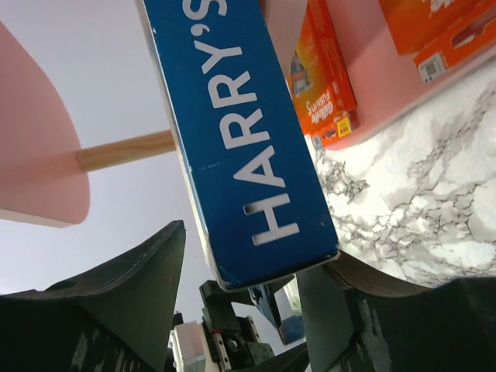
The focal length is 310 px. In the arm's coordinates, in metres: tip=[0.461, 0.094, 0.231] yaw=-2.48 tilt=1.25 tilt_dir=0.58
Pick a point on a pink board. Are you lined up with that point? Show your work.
Pink board: at (388, 84)
Where the gripper would land if lowered vertically: right of the picture
Error right in the picture ≈ -0.122 m
Error up in the picture ≈ -0.013 m
Picture right, in the arm's axes = (cos(yaw), sin(yaw)) = (cos(-2.48), sin(-2.48)) = (-0.789, -0.614)
Picture up, in the arm's axes = (-sin(yaw), cos(yaw)) = (0.614, -0.789)
Move = error right * picture right + error up * picture up = -0.122 * (-0.789, -0.614) + (-0.013) * (0.614, -0.789) = (0.088, 0.085) m
New position = tip + move = (0.461, 0.094) + (0.088, 0.085) = (0.549, 0.179) m
Length of the move = sqrt(0.088^2 + 0.085^2) = 0.122 m
Lined up (within 0.02 m)? 0.122 >= 0.02, so no
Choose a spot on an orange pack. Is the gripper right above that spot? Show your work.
Orange pack: at (473, 32)
Where the gripper would land if lowered vertically: right of the picture
Error right in the picture ≈ -0.054 m
Error up in the picture ≈ 0.054 m
Picture right, in the arm's axes = (cos(yaw), sin(yaw)) = (cos(-2.48), sin(-2.48)) = (-0.789, -0.614)
Picture up, in the arm's axes = (-sin(yaw), cos(yaw)) = (0.614, -0.789)
Move = error right * picture right + error up * picture up = -0.054 * (-0.789, -0.614) + 0.054 * (0.614, -0.789) = (0.076, -0.009) m
New position = tip + move = (0.461, 0.094) + (0.076, -0.009) = (0.537, 0.085) m
Length of the move = sqrt(0.076^2 + (-0.009)^2) = 0.077 m
Lined up (within 0.02 m)? 0.077 >= 0.02, so no
